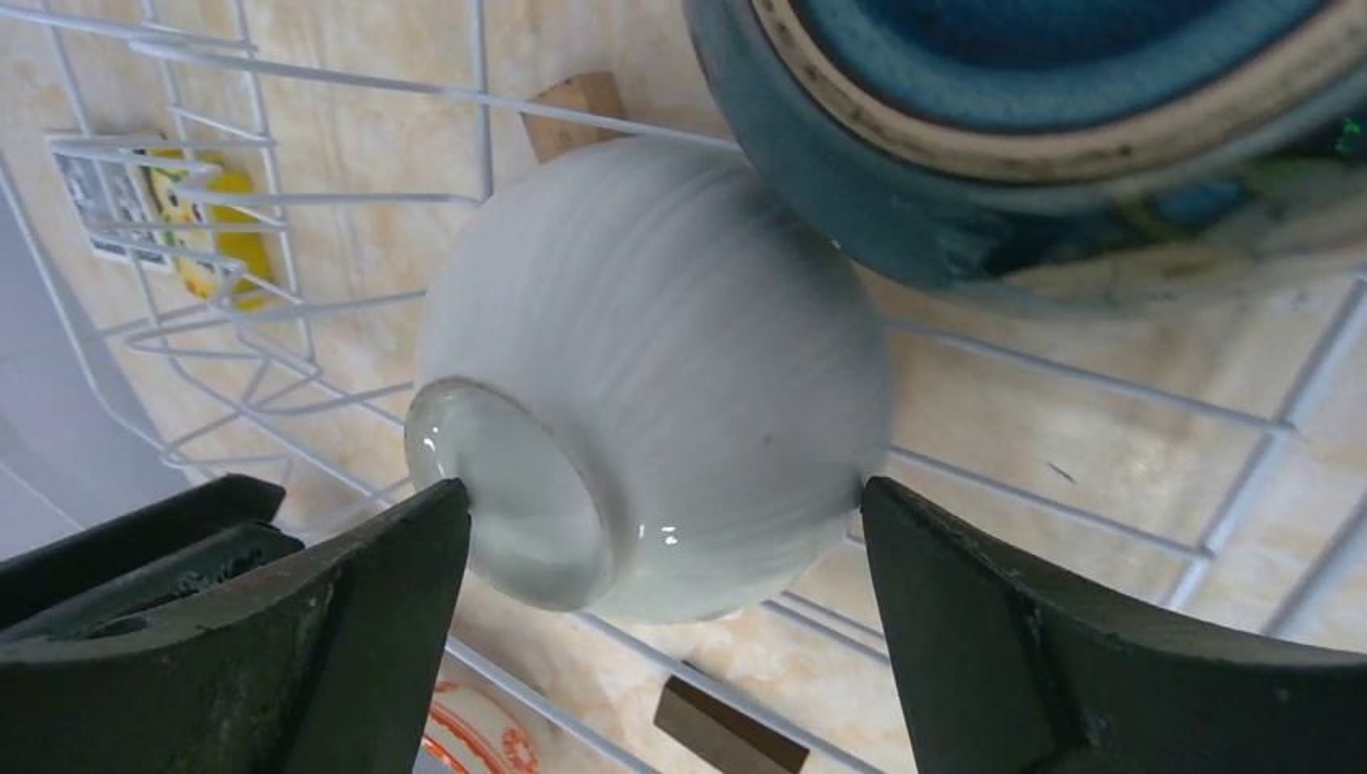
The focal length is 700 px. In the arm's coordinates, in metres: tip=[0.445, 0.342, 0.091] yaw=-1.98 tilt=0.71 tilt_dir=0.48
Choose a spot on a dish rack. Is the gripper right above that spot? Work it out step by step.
Dish rack: pixel (1317, 584)
Spot straight below the gripper: (665, 487)
Error right in the image ≈ 0.124 m
Error up in the image ≈ -0.018 m
Image right, in the arm's axes = (cos(yaw), sin(yaw)) = (cos(-1.98), sin(-1.98)) = (-0.398, -0.917)
Image up, in the arm's axes = (-sin(yaw), cos(yaw)) = (0.917, -0.398)
Move = error right * image right + error up * image up = 0.124 * (-0.398, -0.917) + (-0.018) * (0.917, -0.398) = (-0.066, -0.107) m
Goal = tip + move = (0.445, 0.342) + (-0.066, -0.107) = (0.379, 0.235) m
Length of the move = sqrt((-0.066)^2 + (-0.107)^2) = 0.126 m
Lined up (within 0.02 m)? 0.126 >= 0.02, so no
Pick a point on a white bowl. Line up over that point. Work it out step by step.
White bowl: pixel (652, 407)
Spot straight below the gripper: (665, 487)
Error right in the image ≈ 0.009 m
Error up in the image ≈ 0.029 m
Image right, in the arm's axes = (cos(yaw), sin(yaw)) = (cos(-1.98), sin(-1.98)) = (-0.398, -0.917)
Image up, in the arm's axes = (-sin(yaw), cos(yaw)) = (0.917, -0.398)
Move = error right * image right + error up * image up = 0.009 * (-0.398, -0.917) + 0.029 * (0.917, -0.398) = (0.023, -0.020) m
Goal = tip + move = (0.445, 0.342) + (0.023, -0.020) = (0.468, 0.322) m
Length of the move = sqrt(0.023^2 + (-0.020)^2) = 0.030 m
Lined up before the move (within 0.02 m)? 0.030 >= 0.02, so no
